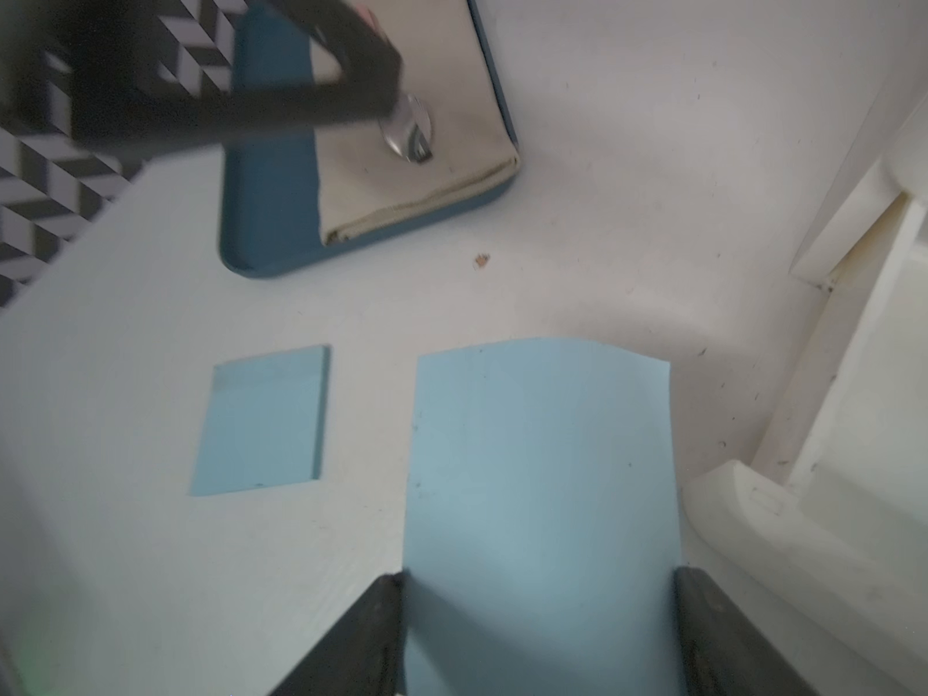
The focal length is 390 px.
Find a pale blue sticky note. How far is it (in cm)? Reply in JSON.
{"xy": [263, 424], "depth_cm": 23.7}
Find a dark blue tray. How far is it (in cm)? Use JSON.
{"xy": [271, 242], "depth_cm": 28.4}
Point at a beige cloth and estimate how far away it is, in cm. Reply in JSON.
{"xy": [376, 189], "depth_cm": 27.0}
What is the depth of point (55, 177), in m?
0.32
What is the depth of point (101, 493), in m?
0.24
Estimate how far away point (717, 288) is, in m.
0.22
